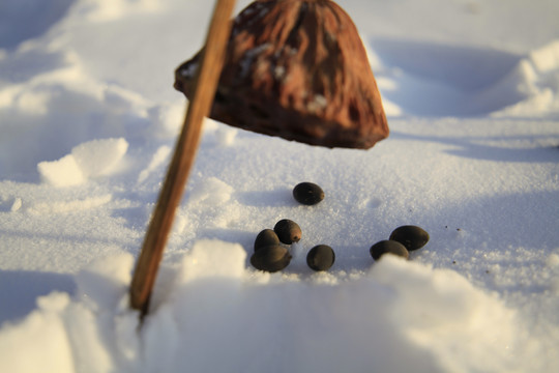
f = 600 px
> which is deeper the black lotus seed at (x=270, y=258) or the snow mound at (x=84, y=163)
the snow mound
